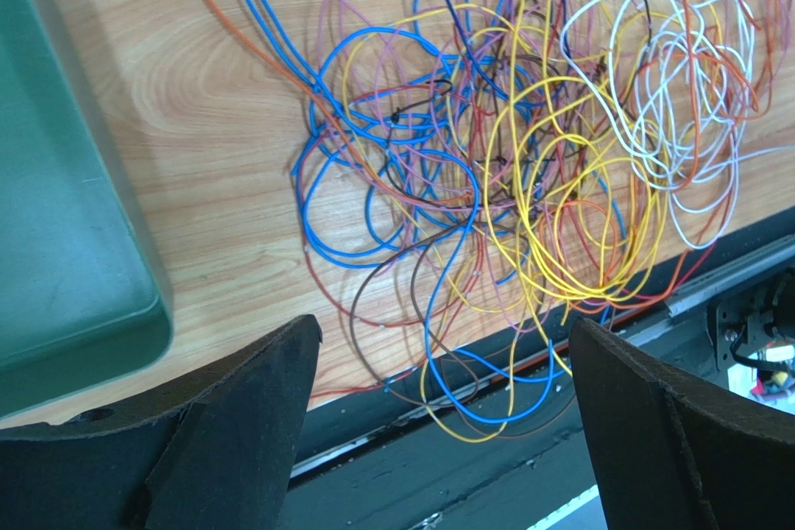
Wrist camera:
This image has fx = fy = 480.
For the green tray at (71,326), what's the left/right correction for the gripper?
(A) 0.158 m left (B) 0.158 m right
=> A
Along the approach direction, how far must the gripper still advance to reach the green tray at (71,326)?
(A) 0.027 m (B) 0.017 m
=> A
